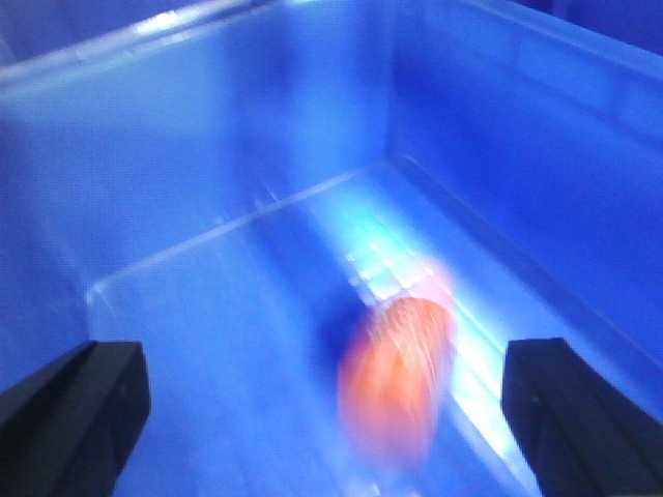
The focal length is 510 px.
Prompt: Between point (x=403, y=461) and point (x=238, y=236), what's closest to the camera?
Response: Point (x=403, y=461).

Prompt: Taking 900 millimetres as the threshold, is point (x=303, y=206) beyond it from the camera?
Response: No.

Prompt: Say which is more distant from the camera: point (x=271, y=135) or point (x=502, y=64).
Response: Point (x=271, y=135).

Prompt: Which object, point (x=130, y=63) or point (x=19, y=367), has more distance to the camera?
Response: Point (x=130, y=63).

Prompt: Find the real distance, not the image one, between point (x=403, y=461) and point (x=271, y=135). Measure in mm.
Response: 253 millimetres.

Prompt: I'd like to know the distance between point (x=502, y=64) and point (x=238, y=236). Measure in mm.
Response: 231 millimetres.

